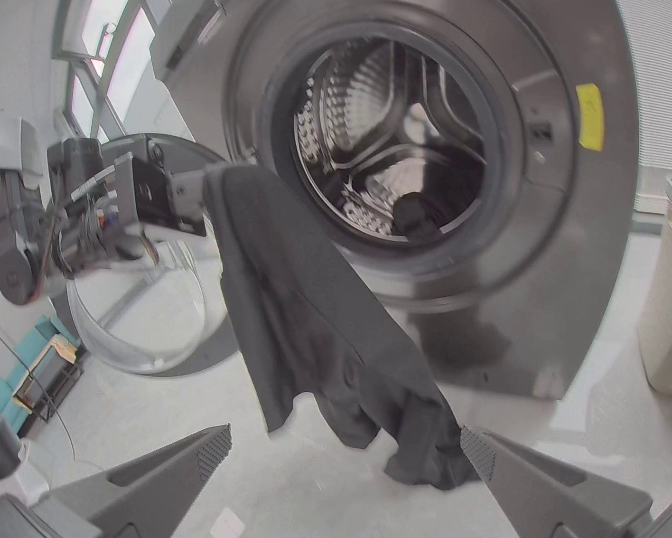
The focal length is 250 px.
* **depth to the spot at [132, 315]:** 36 centimeters
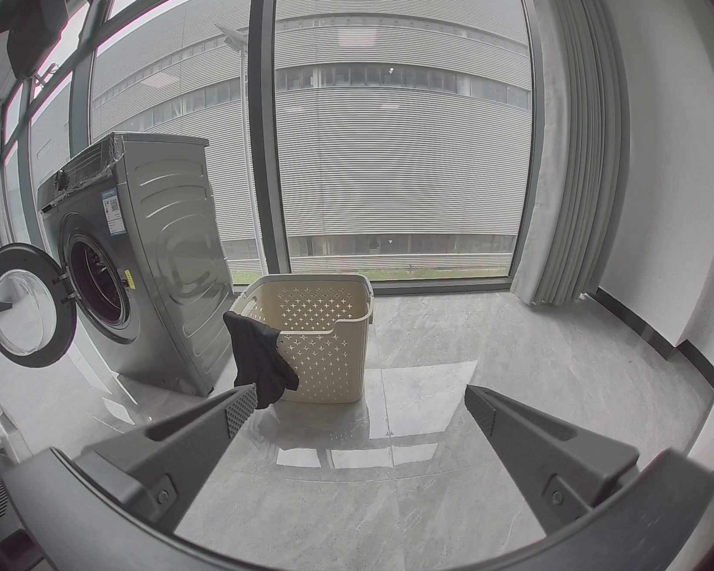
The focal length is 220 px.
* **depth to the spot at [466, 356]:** 85 centimeters
